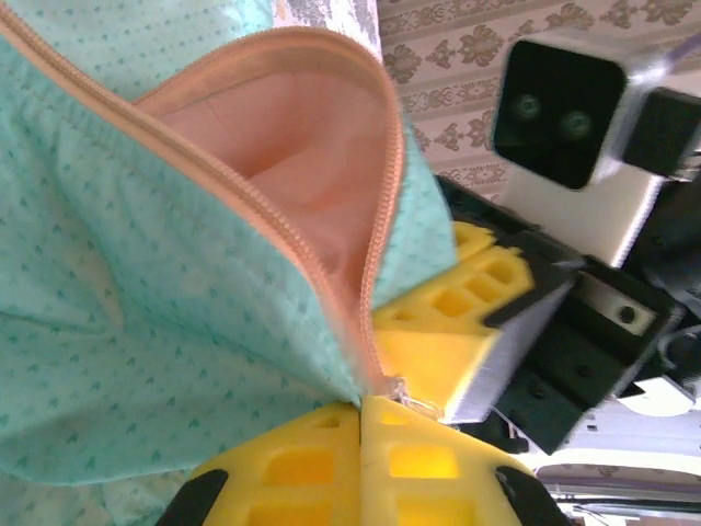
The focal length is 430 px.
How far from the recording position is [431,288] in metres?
0.123

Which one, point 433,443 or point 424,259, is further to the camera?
point 424,259

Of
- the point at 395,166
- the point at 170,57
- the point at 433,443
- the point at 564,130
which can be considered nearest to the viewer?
the point at 433,443

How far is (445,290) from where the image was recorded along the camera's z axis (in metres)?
0.123

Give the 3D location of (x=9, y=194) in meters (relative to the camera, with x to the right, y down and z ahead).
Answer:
(-0.096, -0.019, 0.118)

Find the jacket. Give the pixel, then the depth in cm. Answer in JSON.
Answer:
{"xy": [131, 329], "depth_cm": 12.6}

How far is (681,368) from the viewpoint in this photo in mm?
223

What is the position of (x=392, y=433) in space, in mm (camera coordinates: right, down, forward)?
(7, 29, 74)

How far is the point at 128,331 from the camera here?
12.6cm

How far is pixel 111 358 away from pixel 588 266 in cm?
16.1

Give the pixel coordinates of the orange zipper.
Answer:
(271, 212)

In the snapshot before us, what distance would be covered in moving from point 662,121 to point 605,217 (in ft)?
0.123

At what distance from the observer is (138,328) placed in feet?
0.411

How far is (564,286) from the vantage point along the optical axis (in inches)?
5.05

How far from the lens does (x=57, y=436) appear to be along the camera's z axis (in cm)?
11.5

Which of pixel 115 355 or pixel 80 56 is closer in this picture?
pixel 115 355

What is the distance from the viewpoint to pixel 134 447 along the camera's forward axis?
0.113 m

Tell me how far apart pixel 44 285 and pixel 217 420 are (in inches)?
2.59

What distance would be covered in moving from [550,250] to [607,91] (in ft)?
0.165
